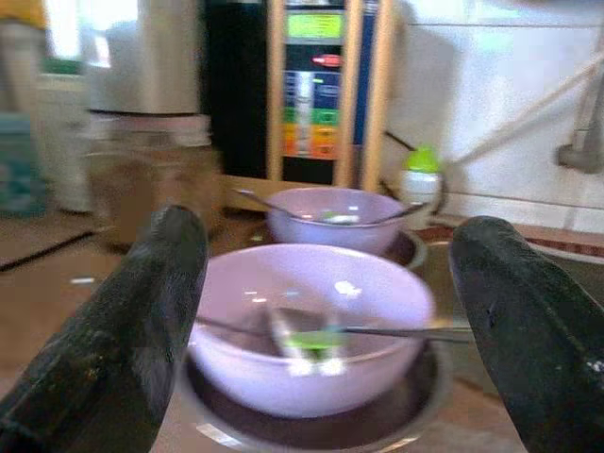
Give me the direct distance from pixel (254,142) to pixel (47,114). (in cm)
26.4 centimeters
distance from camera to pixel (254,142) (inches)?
18.7 inches
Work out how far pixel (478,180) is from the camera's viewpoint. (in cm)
57.9 centimeters
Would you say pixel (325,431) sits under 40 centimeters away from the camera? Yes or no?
yes
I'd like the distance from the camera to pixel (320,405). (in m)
0.175 meters
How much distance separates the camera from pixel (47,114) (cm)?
47.9 centimeters
